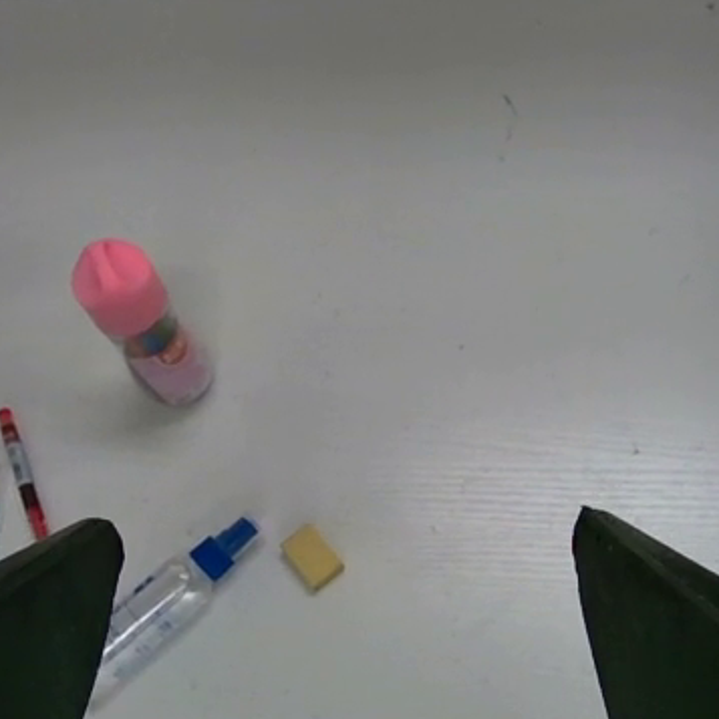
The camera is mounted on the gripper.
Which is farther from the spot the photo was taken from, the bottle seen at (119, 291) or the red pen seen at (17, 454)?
red pen
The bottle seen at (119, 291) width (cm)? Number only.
4
